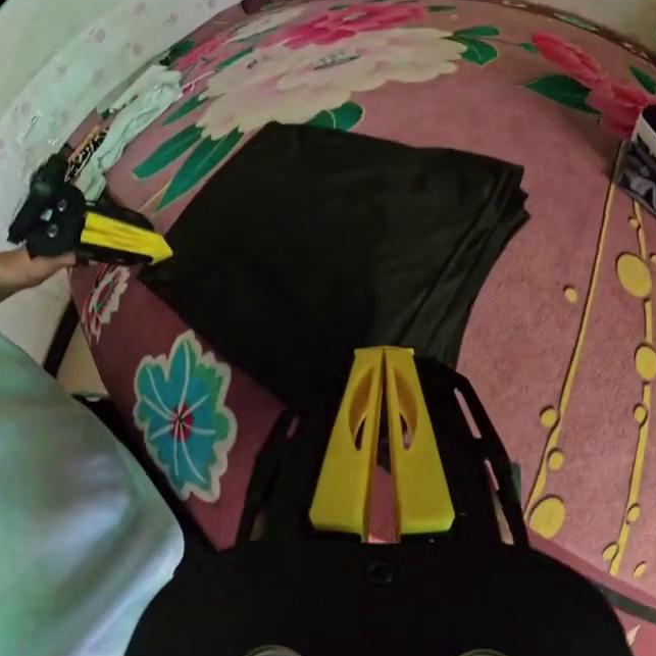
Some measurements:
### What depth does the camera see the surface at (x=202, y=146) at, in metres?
0.543 m from the camera.

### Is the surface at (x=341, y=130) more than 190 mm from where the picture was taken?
yep

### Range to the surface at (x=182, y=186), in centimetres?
Roughly 49.9 cm.

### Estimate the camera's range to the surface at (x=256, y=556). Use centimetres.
Depth: 4.6 cm.

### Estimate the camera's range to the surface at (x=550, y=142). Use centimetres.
Roughly 30.8 cm.

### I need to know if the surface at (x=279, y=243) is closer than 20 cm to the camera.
nope

